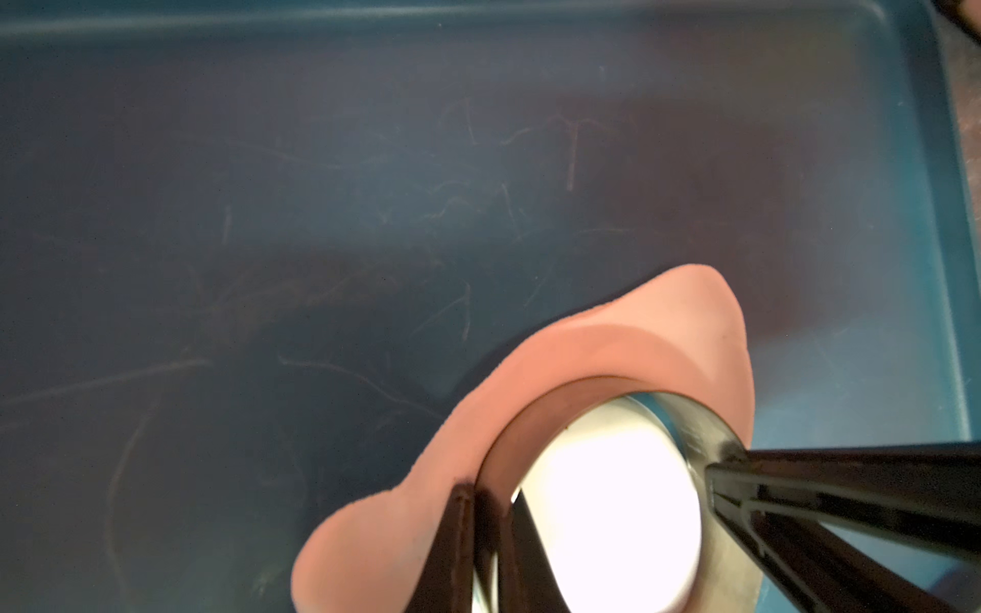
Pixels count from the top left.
- Which side of the dough @ column 611, row 340 is its far side from the gripper, right or left, as the camera sees it?
- Right
- Which side of the photo, top or bottom, should a crop start from so that the dumpling wrapper @ column 611, row 504 disappears before the dough @ column 611, row 340?
- Bottom
